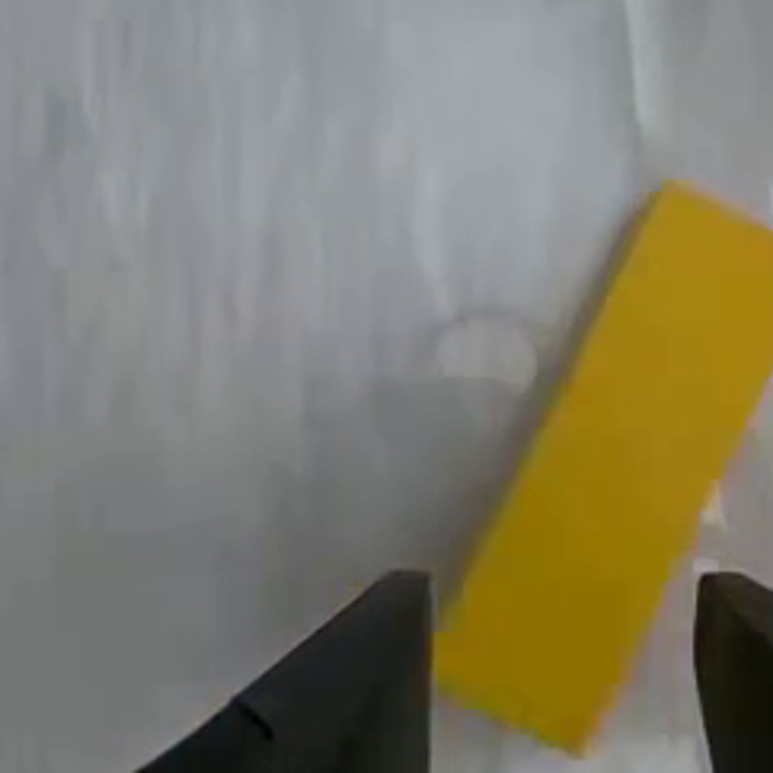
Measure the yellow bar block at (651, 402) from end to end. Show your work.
Physical size ~ 7.6 cm
Edges: (496, 719), (743, 214)
Size in pixels = sqrt((743 - 496)**2 + (719 - 214)**2) = 562 px
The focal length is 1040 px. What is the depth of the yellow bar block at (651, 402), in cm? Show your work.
Depth = focal length * physical size / size in pixels = 1040 * 7.6 / 562 = 14.1 cm
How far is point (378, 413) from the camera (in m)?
0.149
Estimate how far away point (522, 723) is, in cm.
13.4
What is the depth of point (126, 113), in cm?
14.9
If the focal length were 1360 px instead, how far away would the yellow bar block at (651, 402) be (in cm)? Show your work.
Depth = focal length * physical size / size in pixels = 1360 * 7.6 / 562 = 18.4 cm
